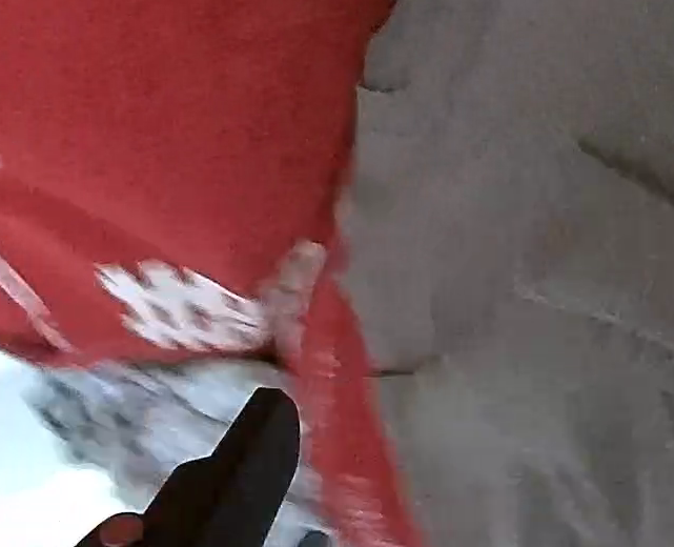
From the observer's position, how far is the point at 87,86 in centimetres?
37.5

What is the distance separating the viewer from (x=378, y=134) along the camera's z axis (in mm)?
348

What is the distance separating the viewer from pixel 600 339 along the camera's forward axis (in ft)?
0.609

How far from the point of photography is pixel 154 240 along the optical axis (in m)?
0.611

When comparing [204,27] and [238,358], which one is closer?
[204,27]

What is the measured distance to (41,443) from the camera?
9.174 ft

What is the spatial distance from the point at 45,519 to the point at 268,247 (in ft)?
8.952

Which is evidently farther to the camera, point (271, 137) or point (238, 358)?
point (238, 358)

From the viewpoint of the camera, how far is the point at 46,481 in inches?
108.05

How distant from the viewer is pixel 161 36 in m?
0.333

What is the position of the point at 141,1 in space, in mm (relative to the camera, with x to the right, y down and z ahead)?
(-108, -135, 305)

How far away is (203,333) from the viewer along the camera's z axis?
93.2 centimetres

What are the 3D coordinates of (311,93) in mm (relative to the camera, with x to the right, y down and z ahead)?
(-18, -112, 396)

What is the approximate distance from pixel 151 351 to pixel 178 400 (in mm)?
126

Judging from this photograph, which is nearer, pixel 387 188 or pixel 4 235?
pixel 387 188

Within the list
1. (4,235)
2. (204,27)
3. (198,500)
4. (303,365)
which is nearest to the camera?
(198,500)

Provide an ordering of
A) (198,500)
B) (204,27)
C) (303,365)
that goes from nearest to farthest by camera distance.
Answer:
1. (198,500)
2. (204,27)
3. (303,365)

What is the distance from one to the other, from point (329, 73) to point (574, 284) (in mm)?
245

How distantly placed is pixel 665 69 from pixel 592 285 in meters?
0.066

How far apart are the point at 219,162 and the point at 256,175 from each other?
0.108 feet

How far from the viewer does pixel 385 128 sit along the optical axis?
335 mm

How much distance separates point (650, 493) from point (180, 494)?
0.150 meters

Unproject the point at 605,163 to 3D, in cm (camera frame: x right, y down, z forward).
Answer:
(7.4, -3.1, 16.7)
